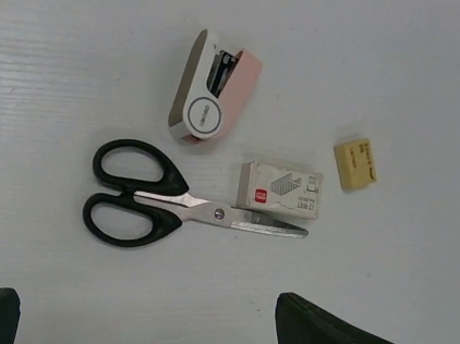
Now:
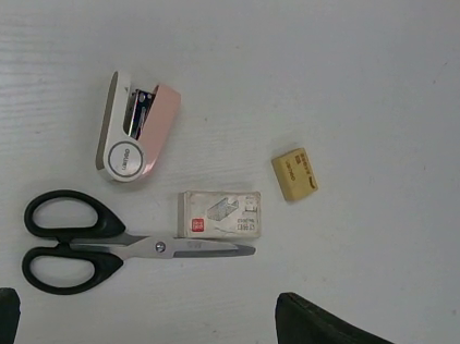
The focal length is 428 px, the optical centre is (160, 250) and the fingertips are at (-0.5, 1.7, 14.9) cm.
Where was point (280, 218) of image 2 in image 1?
[335, 205]
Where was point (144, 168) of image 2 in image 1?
[220, 128]
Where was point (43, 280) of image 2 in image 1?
[101, 228]
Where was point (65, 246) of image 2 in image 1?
[129, 197]
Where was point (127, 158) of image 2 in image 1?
[206, 114]
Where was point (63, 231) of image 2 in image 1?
[129, 181]
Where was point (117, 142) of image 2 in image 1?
[198, 96]
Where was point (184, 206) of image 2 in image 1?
[250, 175]
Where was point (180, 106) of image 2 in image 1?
[259, 76]
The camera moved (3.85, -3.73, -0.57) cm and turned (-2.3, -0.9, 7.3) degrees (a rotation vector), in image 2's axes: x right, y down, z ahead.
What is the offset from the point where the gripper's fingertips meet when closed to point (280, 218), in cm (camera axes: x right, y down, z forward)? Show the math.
In image 1: (335, 205)
Lens distortion: small
Corrected for the turn = (335, 205) rotated by (2.3, 0.9, -7.3) degrees = (336, 165)
Shift in x = 336 − 280 = 56 px
Pixels from centre = 336 − 160 = 176 px
Depth = (focal length × move right − pixels from centre × move ahead) / shift = (428 × 3.85 − 176 × (-0.57)) / 56 = (1647.8 − (-100.32)) / 56 = 1748.12 / 56 = 31.2 cm
Right of the camera = (x − centre x) × depth / focal length = (280 − 160) × 31.2 / 428 = 8.7 cm
Down from the camera = (y − centre y) × depth / focal length = (218 − 250) × 31.2 / 428 = -2.3 cm
Offset = (right, down, depth) − fingertips = (8.7, -2.3, 31.2) − (-0.5, 1.7, 14.9) = (9.2, -4.0, 16.3) cm
Between the fingers? no
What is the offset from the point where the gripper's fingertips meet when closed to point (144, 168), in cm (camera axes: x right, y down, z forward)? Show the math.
In image 1: (220, 128)
Lens distortion: small
Corrected for the turn = (220, 128) rotated by (2.3, 0.9, -7.3) degrees = (210, 102)
Shift in x = 210 − 144 = 66 px
Pixels from centre = 210 − 160 = 50 px
Depth = (focal length × move right − pixels from centre × move ahead) / shift = (428 × 3.85 − 50 × (-0.57)) / 66 = (1647.8 − (-28.5)) / 66 = 1676.3 / 66 = 25.4 cm
Right of the camera = (x − centre x) × depth / focal length = (144 − 160) × 25.4 / 428 = -0.9 cm
Down from the camera = (y − centre y) × depth / focal length = (168 − 250) × 25.4 / 428 = -4.9 cm
Offset = (right, down, depth) − fingertips = (-0.9, -4.9, 25.4) − (-0.5, 1.7, 14.9) = (-0.4, -6.6, 10.5) cm
Between the fingers? no
